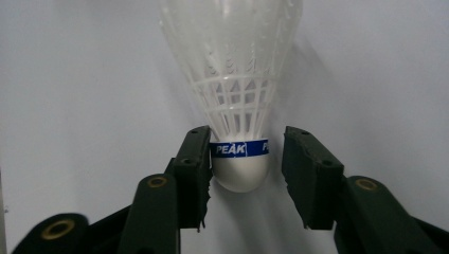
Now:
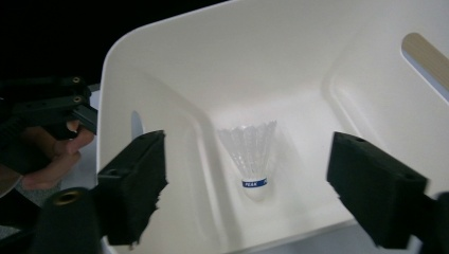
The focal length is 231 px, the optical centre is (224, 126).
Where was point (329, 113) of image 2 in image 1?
out of view
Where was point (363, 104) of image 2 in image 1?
out of view
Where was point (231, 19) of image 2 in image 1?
out of view
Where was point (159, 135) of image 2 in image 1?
on the gripper
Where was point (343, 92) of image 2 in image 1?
out of view
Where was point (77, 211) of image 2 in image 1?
on the gripper
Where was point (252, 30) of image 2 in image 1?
out of view
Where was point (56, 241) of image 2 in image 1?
on the gripper
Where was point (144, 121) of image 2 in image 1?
out of view
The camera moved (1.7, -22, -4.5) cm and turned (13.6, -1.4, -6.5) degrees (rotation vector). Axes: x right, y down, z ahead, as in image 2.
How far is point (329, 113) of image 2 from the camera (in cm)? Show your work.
In image 1: out of view, so can't triangulate
Depth by eye ≈ 29.4 cm
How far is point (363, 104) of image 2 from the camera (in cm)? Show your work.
In image 1: out of view, so can't triangulate
Depth by eye ≈ 28.1 cm
